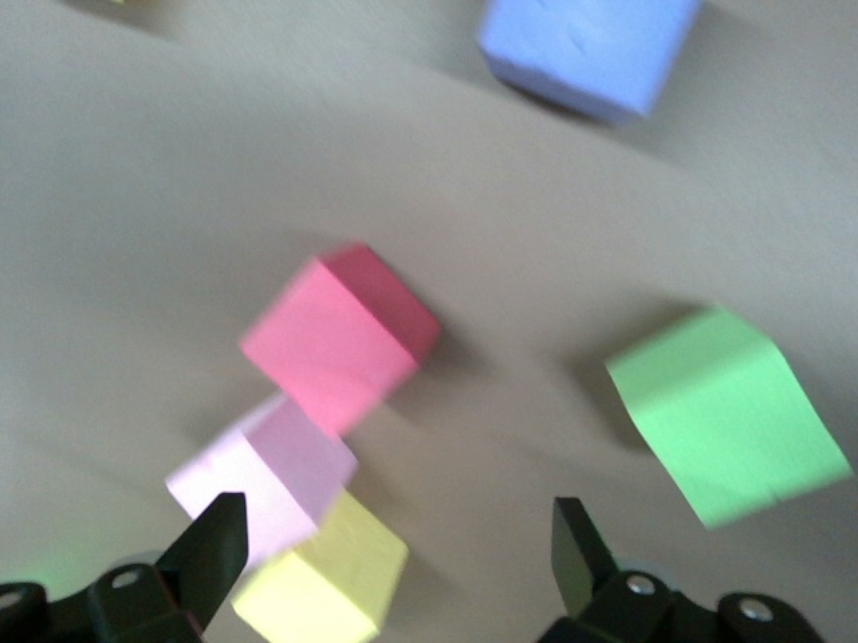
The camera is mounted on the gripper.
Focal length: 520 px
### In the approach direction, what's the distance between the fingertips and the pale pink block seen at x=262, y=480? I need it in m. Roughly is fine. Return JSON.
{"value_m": 0.08}

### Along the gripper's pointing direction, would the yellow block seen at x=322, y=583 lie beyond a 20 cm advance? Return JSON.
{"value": false}

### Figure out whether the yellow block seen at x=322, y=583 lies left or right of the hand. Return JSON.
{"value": "left"}

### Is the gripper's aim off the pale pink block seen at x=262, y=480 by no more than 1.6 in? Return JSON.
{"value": false}

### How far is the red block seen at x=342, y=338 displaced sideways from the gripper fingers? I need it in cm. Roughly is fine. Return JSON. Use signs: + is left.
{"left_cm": 3}

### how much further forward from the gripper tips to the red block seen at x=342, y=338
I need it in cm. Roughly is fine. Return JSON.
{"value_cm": 6}

